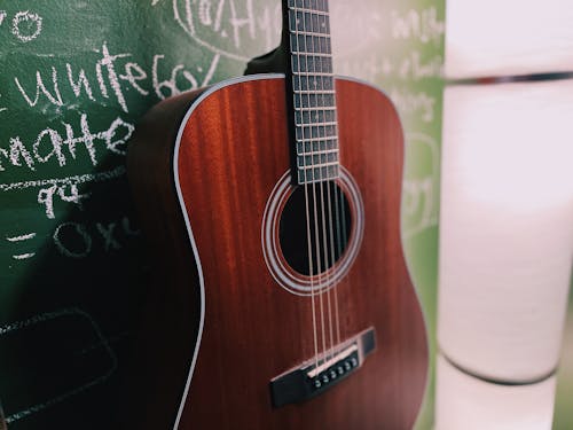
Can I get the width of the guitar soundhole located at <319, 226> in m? 0.101 m
